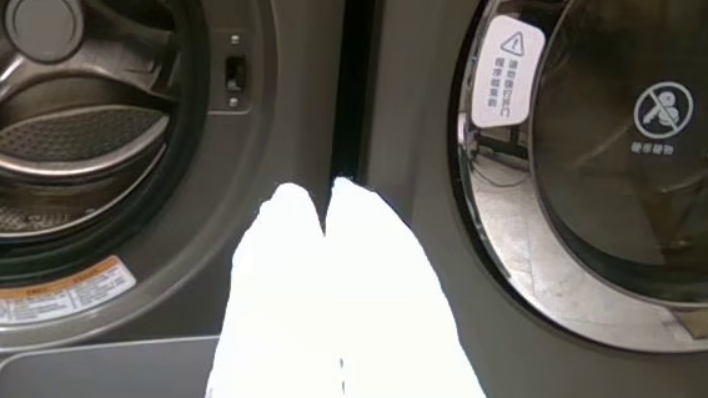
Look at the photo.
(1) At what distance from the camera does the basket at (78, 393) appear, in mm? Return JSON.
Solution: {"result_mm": 800}
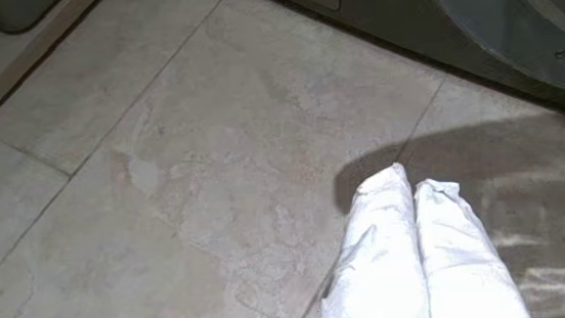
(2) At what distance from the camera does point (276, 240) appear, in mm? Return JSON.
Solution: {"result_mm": 779}
